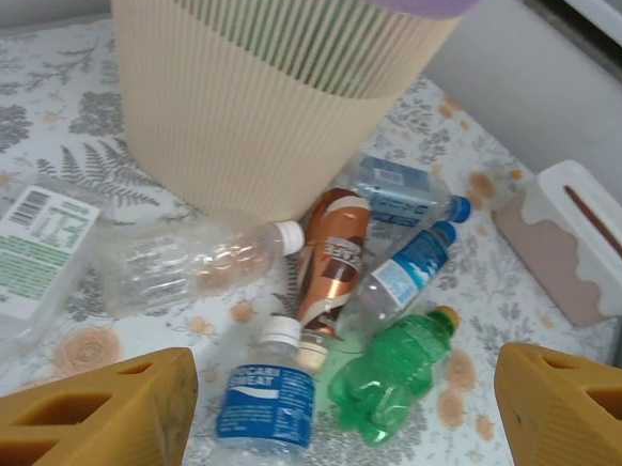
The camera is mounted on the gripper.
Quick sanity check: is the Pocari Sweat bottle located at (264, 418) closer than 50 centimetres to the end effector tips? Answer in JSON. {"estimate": true}
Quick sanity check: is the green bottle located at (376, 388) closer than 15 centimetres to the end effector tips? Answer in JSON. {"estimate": false}
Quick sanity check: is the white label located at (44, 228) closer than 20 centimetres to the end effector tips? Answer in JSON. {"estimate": false}
